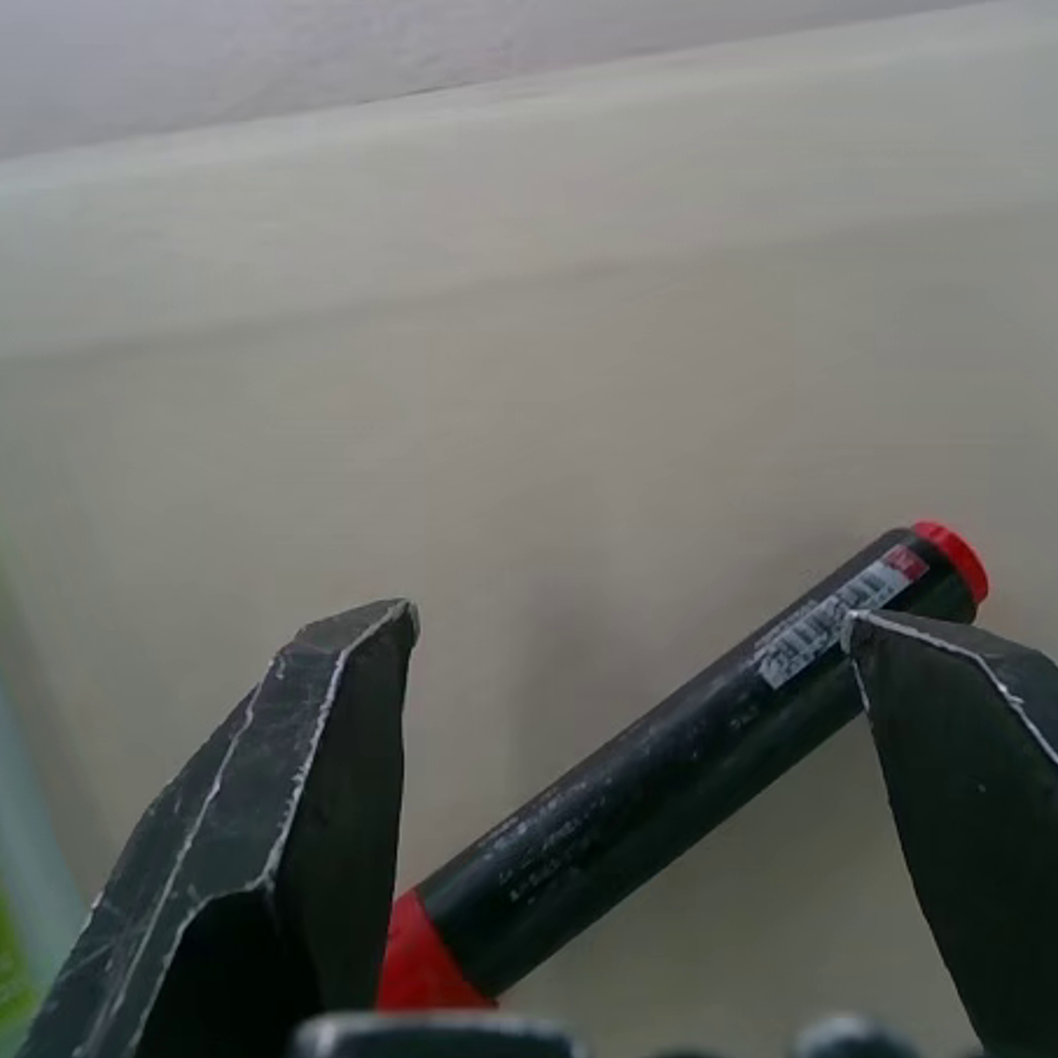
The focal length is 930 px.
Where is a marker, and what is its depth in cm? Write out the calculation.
Position in the image: (692, 764)
Edges: (635, 723), (713, 827)
Span in pixels = √((713 - 635)² + (827 - 723)²) = 130 px
Actual span ≈ 1.6 cm
Distance from the camera = focal length × actual span / span in pixels = 930 × 1.6 / 130 = 11.4 cm
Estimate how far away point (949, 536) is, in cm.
12.3
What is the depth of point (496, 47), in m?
0.167
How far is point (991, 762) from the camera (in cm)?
7.3
